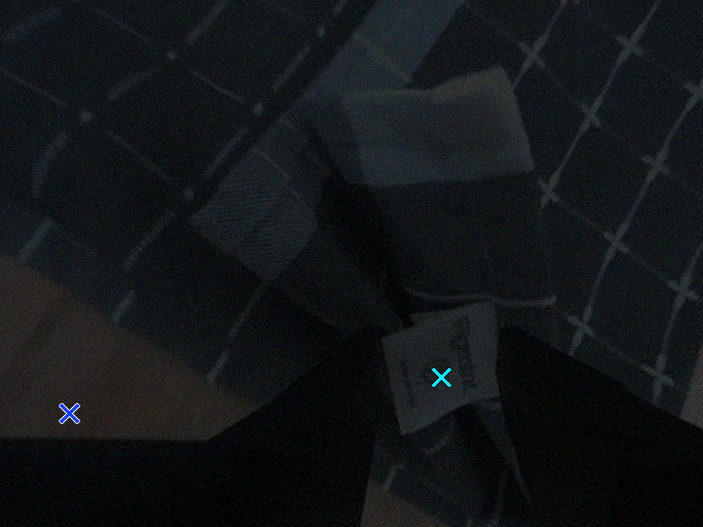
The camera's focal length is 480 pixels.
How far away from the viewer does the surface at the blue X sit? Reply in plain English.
It's about 13 cm away.

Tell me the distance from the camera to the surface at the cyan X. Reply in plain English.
About 12 cm.

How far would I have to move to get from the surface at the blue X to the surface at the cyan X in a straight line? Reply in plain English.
It comes to 10 cm.

